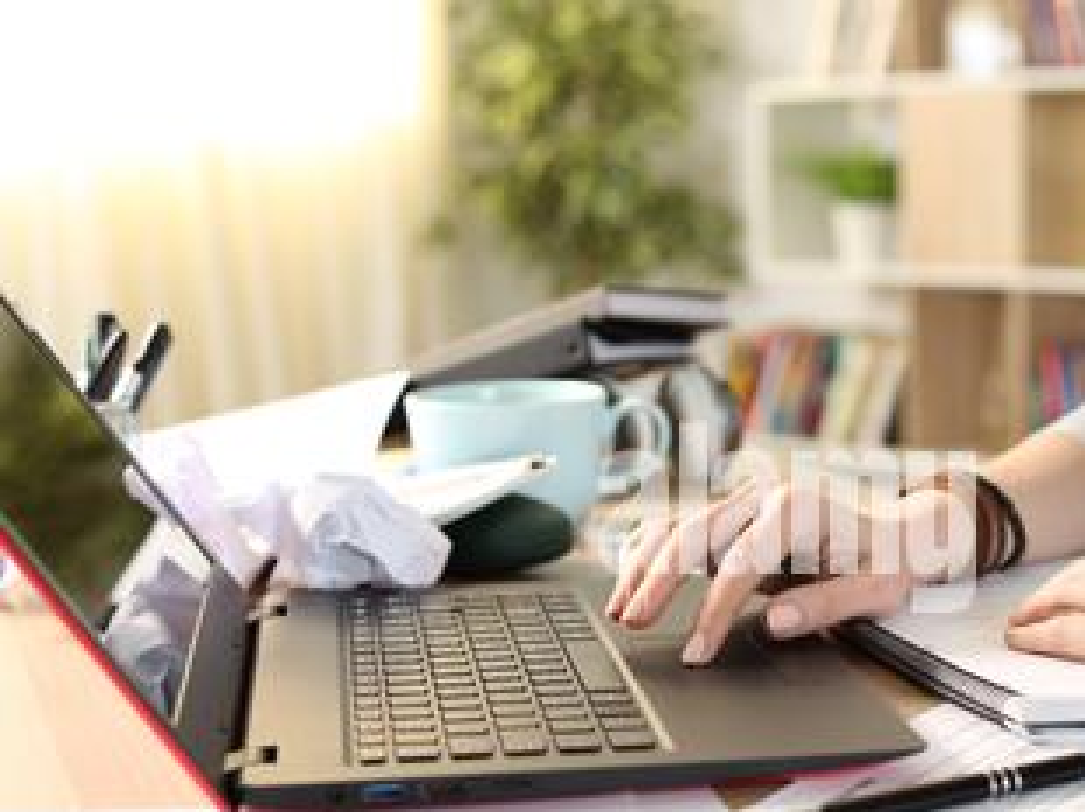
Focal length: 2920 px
For this image, determine the depth of the laptop keyboard.

4.2ft.

